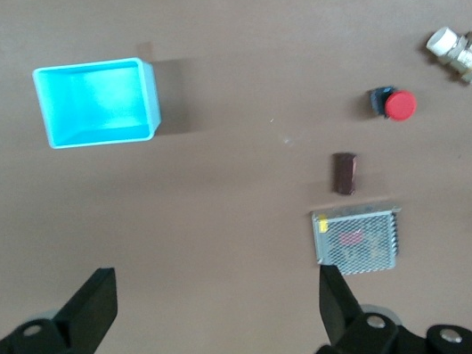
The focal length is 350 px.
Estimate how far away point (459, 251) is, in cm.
56.7
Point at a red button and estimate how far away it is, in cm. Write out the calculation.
Pixel: (400, 104)
Edges: (385, 105), (416, 105)
Size in pixels = 416 - 385 = 31 px
Actual size ≈ 4.0 cm
Depth = focal length · actual size / size in pixels = 350 · 4.0 / 31 = 45.2 cm
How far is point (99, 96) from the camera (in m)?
0.519
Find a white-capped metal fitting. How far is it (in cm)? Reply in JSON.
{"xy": [463, 53], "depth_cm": 45.9}
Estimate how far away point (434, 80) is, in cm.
50.1
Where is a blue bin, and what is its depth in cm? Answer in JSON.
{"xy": [94, 103], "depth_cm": 52.2}
